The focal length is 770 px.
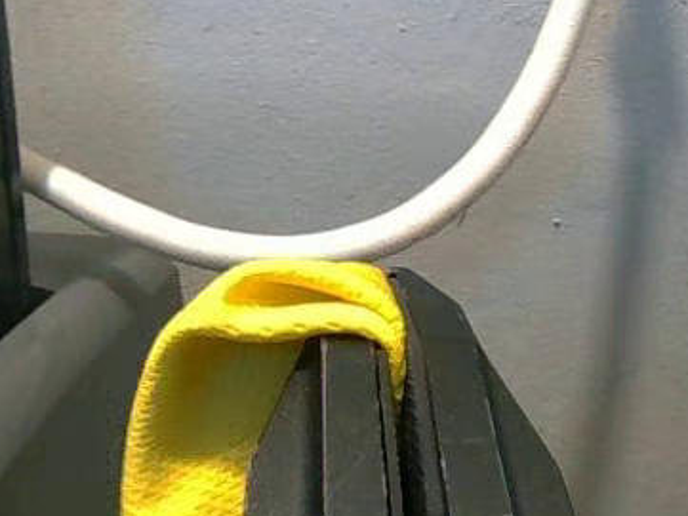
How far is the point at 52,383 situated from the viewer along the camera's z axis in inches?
10.60

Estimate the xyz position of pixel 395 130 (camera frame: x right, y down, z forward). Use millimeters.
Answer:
(31, -78, 472)

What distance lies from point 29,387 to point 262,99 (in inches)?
10.29

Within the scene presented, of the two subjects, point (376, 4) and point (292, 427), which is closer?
point (292, 427)

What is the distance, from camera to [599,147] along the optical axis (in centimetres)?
46.6

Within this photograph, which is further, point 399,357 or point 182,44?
point 182,44

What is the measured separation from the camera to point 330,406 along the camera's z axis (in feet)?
0.260

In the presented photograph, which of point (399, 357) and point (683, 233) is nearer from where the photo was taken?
point (399, 357)

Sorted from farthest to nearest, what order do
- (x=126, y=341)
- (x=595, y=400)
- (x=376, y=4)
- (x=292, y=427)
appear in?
(x=595, y=400) → (x=376, y=4) → (x=126, y=341) → (x=292, y=427)

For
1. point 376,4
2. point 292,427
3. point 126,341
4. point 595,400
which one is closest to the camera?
point 292,427

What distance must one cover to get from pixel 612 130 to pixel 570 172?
3.4 cm

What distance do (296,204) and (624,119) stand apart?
20.4cm

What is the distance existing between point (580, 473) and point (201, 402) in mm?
509

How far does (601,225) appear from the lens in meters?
0.486

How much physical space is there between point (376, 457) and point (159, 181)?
44.7cm

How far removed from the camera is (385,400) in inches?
3.17

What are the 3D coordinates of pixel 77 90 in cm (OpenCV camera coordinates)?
(-17.3, -10.8, 48.1)

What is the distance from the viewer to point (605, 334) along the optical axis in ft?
1.679

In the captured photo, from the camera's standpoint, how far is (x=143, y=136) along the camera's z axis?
488 millimetres

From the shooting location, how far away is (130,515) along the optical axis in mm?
92

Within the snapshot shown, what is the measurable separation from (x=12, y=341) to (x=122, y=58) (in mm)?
240

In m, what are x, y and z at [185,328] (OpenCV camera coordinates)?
(-0.018, 0.008, 0.087)

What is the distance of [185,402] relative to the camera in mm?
90
